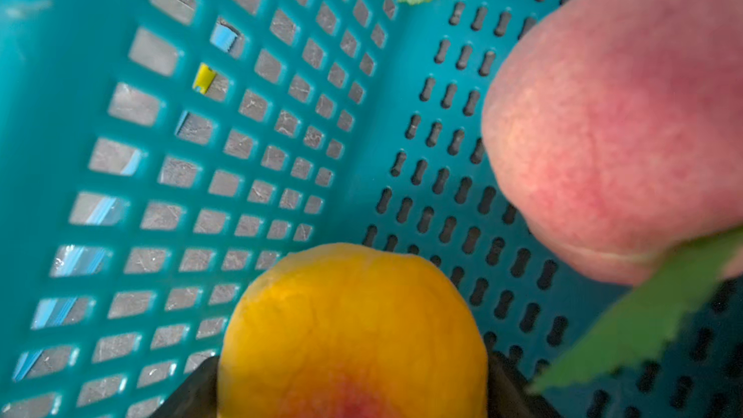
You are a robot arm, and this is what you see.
Cam view up-or-down from the gripper axis for the pink peach @ <660, 110>: Up.
lateral correction for the blue basket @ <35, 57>: 0.052m left.
fingertips → the yellow peach @ <348, 318>: 0.030m.
the pink peach @ <660, 110> horizontal side vs hand: Right.
Vertical direction from the gripper's centerline to the blue basket in wrist view: Up.
